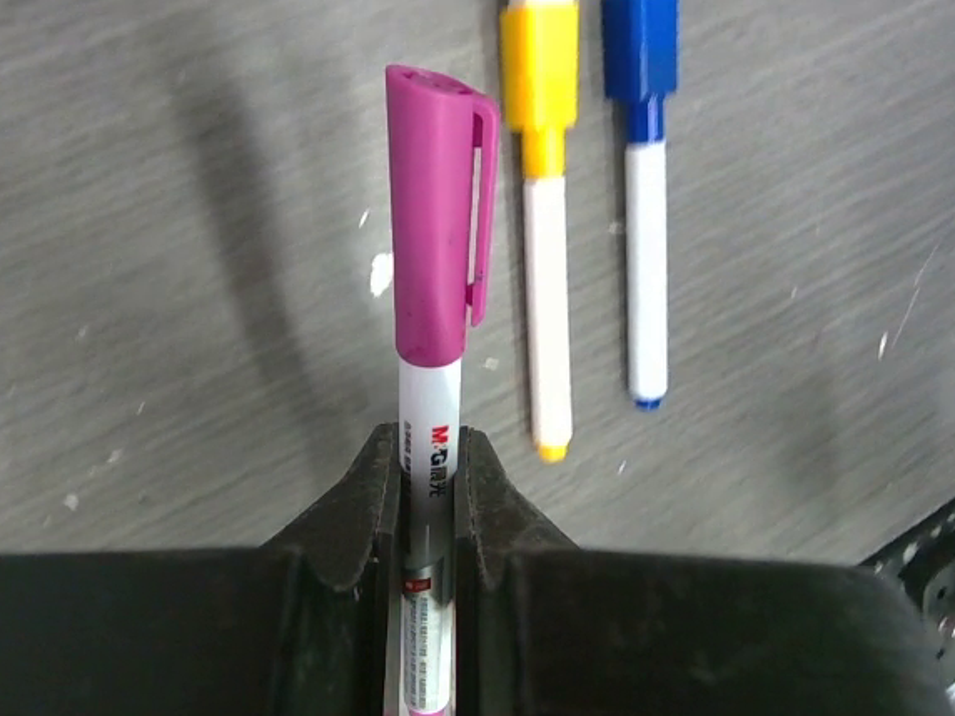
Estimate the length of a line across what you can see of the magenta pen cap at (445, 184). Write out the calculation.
Physical size ≈ 4.1 cm
Opposite edges: (441, 75), (452, 360)
Size in the image = √((452 − 441)² + (360 − 75)²) = 285 px
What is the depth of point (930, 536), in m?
0.279
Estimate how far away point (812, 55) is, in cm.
17.5
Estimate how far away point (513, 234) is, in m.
0.156
